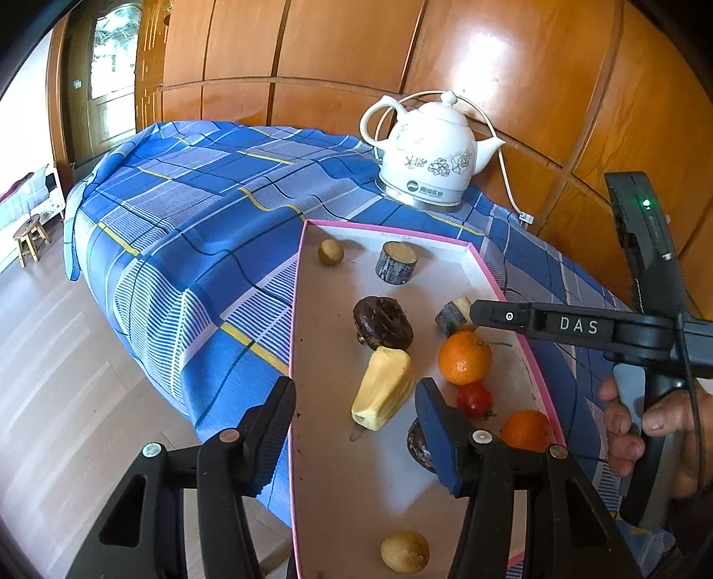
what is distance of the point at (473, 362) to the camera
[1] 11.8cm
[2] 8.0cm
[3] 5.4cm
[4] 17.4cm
4
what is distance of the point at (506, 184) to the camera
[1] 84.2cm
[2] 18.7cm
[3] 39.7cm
3
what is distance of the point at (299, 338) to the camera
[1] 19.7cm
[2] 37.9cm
1
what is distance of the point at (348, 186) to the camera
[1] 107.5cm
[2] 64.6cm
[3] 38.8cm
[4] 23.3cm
3
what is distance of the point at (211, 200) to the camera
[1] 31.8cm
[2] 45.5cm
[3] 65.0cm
1
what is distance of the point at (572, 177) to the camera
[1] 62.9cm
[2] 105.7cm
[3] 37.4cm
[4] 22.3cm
3
